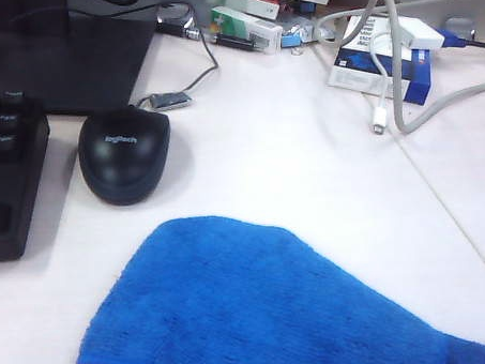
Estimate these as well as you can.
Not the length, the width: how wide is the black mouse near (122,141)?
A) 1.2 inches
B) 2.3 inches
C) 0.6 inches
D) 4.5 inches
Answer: B
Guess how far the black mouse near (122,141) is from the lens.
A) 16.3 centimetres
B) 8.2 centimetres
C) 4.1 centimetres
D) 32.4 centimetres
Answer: D
